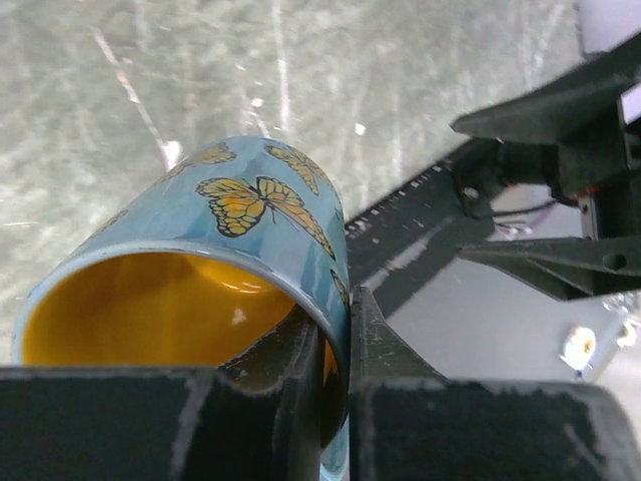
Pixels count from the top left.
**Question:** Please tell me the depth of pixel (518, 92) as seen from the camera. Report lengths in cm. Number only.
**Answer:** 54.3

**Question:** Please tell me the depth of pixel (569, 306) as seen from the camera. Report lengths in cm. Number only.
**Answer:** 69.1

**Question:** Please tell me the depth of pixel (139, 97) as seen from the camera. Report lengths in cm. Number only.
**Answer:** 31.8

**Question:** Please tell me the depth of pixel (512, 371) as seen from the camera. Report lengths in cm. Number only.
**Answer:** 62.6

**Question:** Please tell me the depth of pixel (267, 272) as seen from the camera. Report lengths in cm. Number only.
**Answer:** 10.0

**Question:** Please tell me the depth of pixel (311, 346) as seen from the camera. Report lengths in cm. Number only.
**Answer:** 9.2

